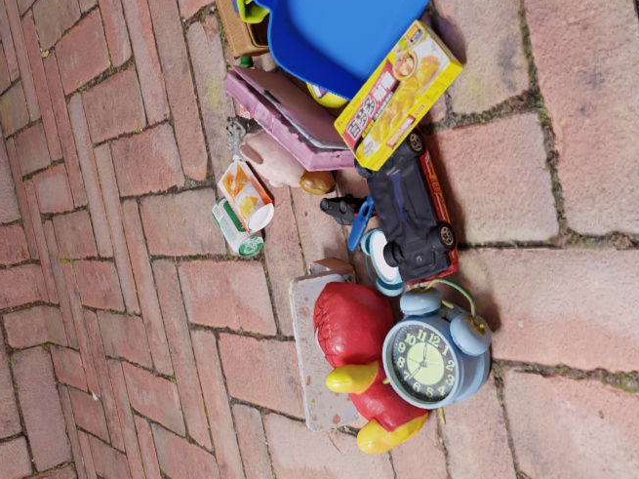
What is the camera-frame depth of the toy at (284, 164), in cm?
119.0
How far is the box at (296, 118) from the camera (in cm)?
115.3
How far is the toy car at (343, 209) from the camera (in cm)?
113.5
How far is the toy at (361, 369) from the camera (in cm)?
110.0
